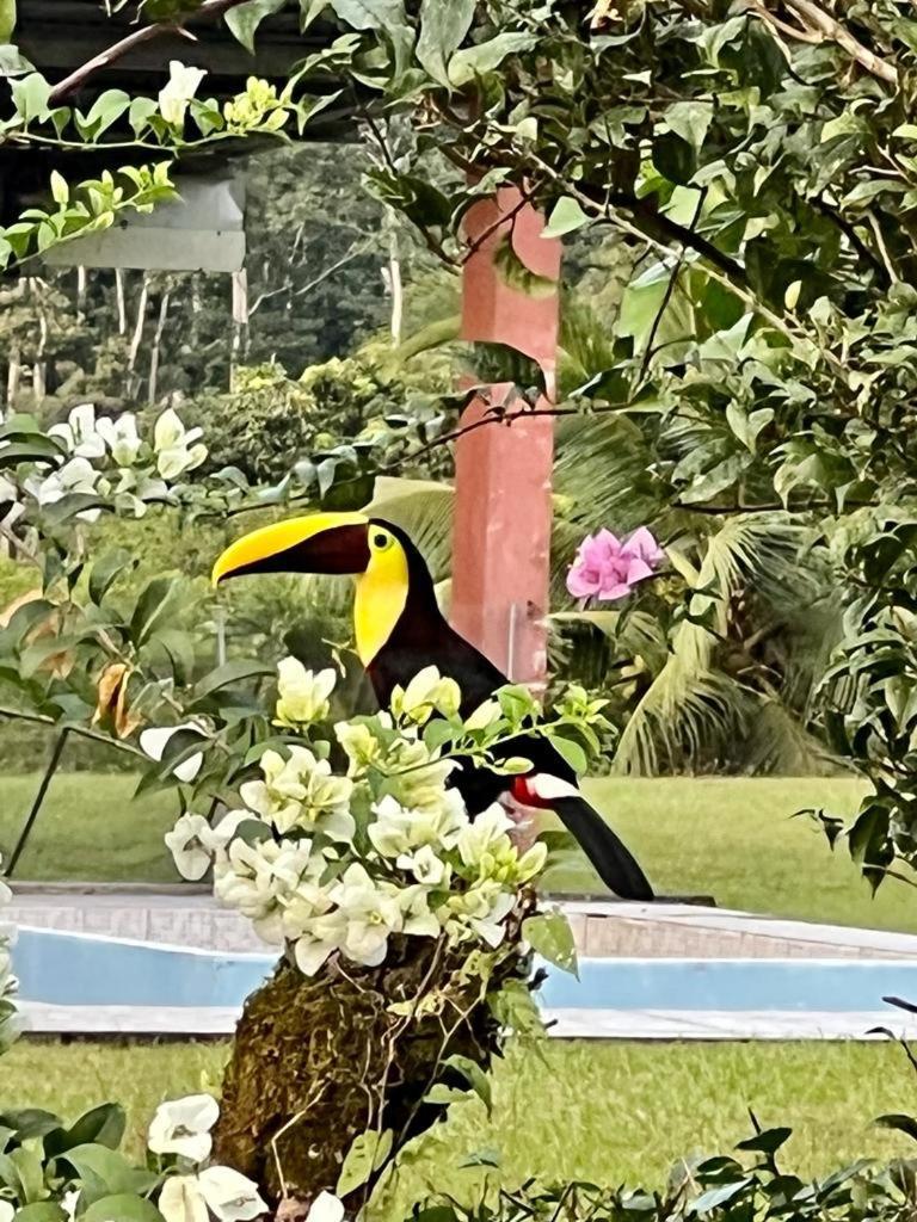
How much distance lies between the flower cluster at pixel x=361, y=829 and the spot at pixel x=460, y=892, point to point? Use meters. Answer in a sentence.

The flower cluster at pixel x=361, y=829 and the spot at pixel x=460, y=892 sit about 0.13 meters from each other.

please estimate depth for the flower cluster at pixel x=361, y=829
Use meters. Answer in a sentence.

In this image, the depth of the flower cluster at pixel x=361, y=829 is roughly 2.39 meters.

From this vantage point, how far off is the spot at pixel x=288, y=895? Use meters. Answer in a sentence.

The depth at the spot at pixel x=288, y=895 is 2.37 meters.

